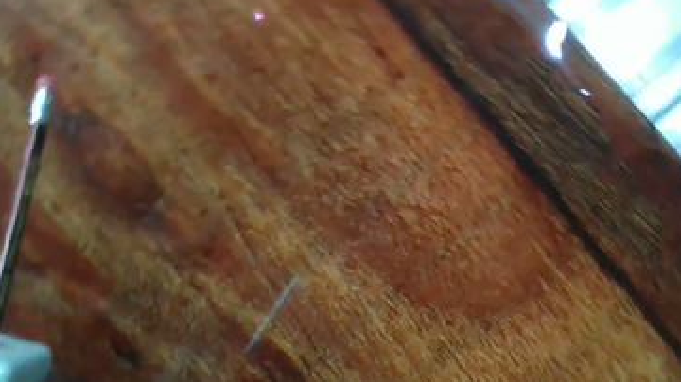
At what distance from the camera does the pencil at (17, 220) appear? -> Approximately 395 millimetres
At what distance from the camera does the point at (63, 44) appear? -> Approximately 430 millimetres
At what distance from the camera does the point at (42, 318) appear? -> Approximately 428 millimetres
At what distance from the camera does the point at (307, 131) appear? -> Approximately 424 millimetres
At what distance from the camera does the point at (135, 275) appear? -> Approximately 426 millimetres
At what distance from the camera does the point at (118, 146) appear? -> Approximately 427 millimetres
